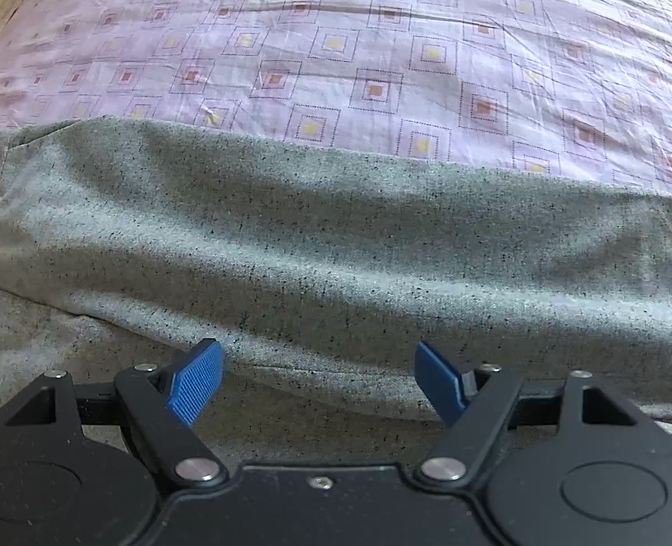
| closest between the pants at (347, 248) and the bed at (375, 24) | the pants |
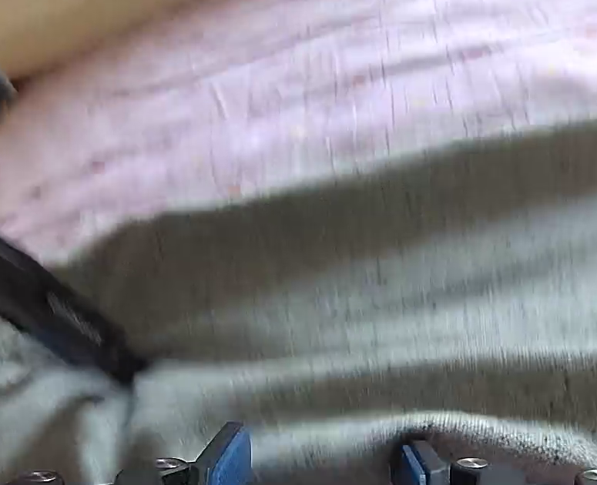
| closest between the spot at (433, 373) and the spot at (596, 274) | the spot at (433, 373) |
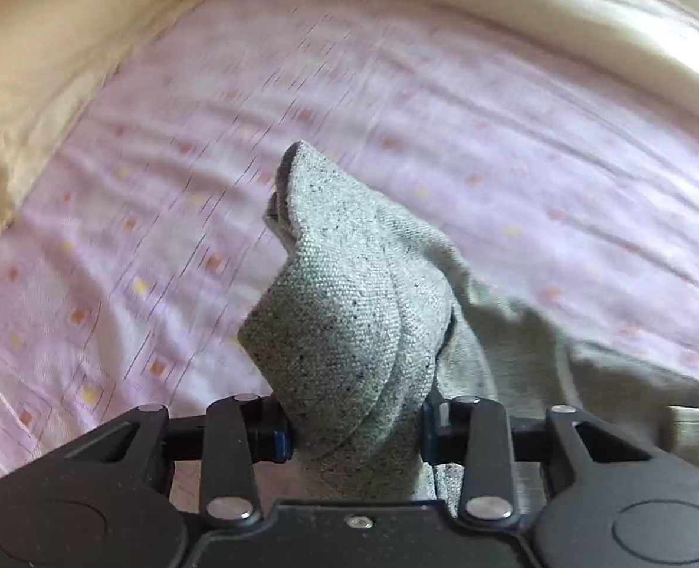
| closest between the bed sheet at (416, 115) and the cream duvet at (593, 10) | the bed sheet |
